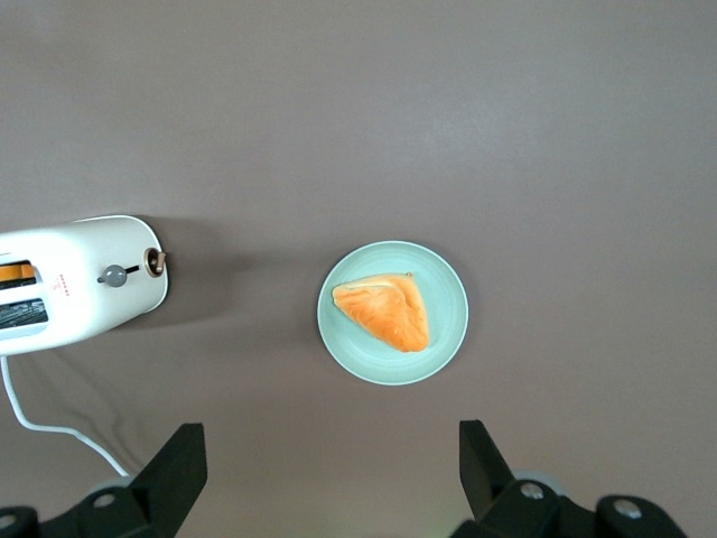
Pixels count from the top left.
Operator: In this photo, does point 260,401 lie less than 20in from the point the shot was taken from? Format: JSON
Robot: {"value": false}
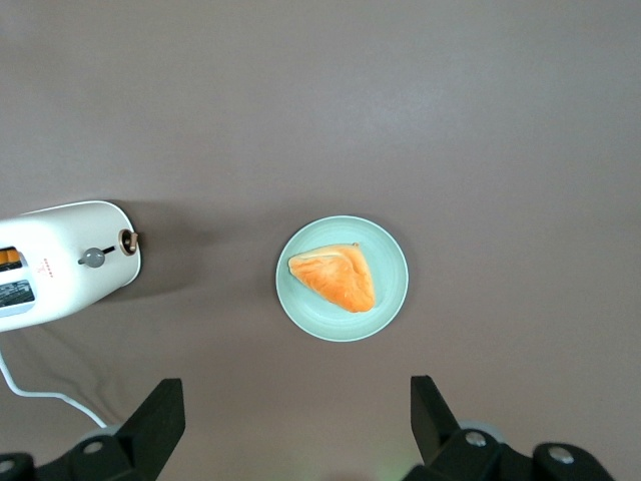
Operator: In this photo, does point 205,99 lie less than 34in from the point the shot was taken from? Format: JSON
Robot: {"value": true}
